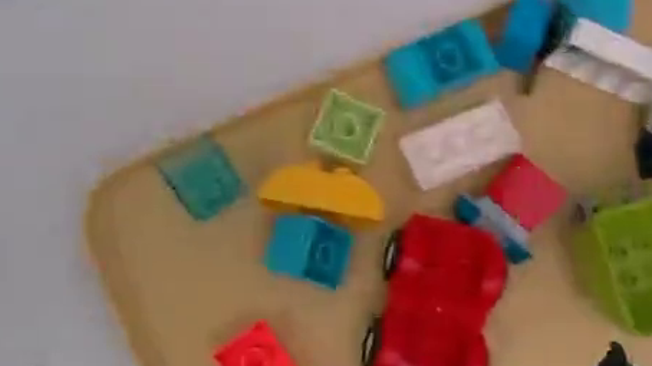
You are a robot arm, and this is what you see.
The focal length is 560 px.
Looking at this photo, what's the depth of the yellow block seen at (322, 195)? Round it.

The distance between the lens and the yellow block seen at (322, 195) is 29 cm.

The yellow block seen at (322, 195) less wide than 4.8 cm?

yep

